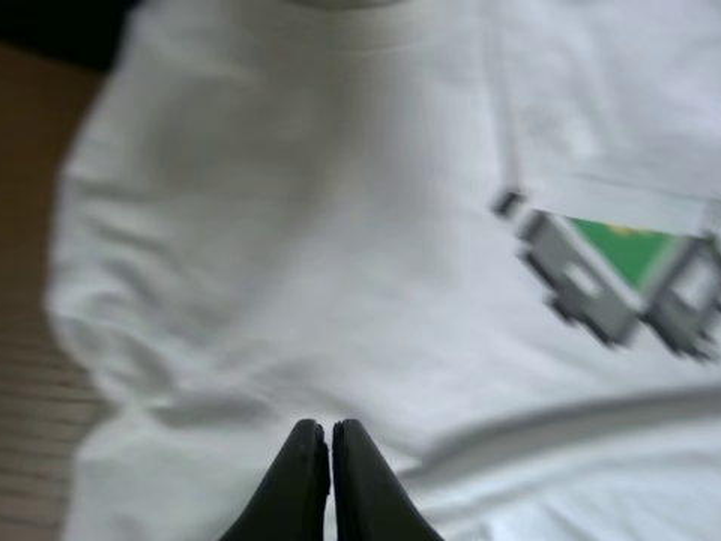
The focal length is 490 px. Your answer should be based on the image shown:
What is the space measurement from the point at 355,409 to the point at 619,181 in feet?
0.55

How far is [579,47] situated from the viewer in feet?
0.76

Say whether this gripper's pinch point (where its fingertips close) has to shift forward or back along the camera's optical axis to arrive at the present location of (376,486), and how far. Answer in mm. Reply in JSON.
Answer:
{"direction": "back", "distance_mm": 27}

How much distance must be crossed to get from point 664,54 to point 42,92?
278mm

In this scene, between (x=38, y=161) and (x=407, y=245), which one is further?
(x=407, y=245)

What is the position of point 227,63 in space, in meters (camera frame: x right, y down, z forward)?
(-0.050, -0.078, 0.180)

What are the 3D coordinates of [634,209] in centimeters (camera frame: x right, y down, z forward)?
(13.5, -3.0, 24.8)

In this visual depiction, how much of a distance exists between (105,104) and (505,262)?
175mm

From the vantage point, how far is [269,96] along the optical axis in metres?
0.19

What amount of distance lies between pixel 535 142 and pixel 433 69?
0.191 ft

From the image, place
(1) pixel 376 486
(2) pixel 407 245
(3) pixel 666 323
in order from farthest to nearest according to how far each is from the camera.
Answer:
(3) pixel 666 323 → (2) pixel 407 245 → (1) pixel 376 486

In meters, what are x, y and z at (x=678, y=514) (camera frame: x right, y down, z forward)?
(0.169, 0.130, 0.268)

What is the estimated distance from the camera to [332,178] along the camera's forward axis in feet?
0.64

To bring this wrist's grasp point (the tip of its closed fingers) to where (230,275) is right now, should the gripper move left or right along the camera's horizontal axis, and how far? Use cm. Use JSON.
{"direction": "left", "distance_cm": 4.3}

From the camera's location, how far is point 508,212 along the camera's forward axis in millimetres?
224

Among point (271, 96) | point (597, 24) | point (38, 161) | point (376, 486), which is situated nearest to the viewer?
point (376, 486)

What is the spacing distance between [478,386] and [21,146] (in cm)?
20.5

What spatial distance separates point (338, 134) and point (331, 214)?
1.26 inches

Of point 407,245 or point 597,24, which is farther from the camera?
point 597,24

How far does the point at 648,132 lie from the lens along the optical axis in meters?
0.25

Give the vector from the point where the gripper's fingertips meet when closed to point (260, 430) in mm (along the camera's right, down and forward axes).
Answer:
(-33, 30, 97)

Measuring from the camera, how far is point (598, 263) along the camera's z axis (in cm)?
24.2

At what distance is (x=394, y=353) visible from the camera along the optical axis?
20.9cm

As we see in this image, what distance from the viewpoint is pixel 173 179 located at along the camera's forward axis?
0.578 ft

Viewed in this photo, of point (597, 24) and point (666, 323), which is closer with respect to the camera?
point (597, 24)

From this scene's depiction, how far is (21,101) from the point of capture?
0.16 metres

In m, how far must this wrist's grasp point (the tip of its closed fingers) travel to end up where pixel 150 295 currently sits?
0.11
